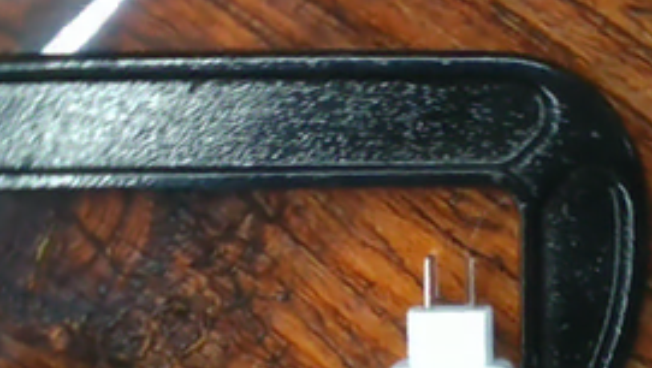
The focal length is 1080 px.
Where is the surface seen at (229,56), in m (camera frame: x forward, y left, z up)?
(0.365, 0.032, 0.042)

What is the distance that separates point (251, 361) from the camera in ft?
1.242

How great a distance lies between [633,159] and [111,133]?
173 millimetres

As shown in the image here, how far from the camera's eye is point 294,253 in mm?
375

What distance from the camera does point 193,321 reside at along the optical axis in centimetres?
38.2

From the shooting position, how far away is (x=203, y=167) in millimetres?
367

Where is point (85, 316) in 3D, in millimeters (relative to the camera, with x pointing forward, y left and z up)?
(389, 83, -46)

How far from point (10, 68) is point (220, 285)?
10.1 centimetres

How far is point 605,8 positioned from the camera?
1.157ft

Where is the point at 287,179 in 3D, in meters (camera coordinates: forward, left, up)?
(0.363, 0.013, 0.002)

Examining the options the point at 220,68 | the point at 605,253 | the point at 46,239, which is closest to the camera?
the point at 605,253

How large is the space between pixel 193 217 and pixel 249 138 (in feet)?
0.124

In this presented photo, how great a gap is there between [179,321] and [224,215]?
0.132 ft

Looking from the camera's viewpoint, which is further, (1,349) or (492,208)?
(1,349)

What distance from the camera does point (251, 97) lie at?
1.193 feet

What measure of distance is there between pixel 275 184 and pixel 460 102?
0.221 feet

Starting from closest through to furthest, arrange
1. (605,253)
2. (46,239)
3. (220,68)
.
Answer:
1. (605,253)
2. (220,68)
3. (46,239)

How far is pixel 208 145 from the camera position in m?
0.367

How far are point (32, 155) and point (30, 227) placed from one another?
0.028 metres

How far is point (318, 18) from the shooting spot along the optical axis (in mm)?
370

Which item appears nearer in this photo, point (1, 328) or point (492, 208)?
point (492, 208)

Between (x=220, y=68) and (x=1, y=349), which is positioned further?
(x=1, y=349)

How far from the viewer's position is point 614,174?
1.125 feet
